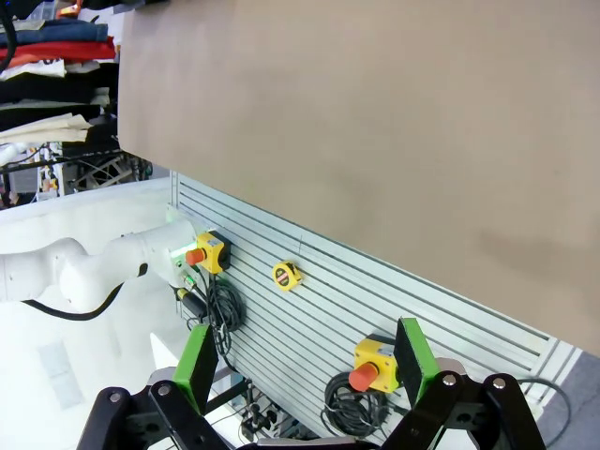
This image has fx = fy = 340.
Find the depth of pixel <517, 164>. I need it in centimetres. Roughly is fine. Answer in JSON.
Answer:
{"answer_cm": 26}
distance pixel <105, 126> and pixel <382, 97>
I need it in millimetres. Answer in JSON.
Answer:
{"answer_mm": 2728}
